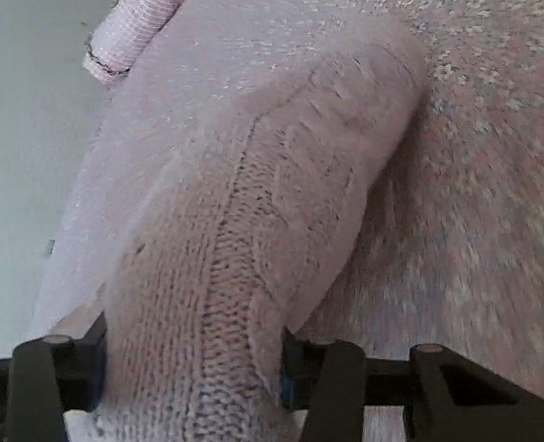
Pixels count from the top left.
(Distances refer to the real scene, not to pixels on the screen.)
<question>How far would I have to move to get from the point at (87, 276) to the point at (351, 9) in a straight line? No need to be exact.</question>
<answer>0.55 m</answer>
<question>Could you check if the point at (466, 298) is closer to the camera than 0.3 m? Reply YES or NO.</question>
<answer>YES</answer>
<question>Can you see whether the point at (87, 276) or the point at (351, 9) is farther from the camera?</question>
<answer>The point at (87, 276)</answer>
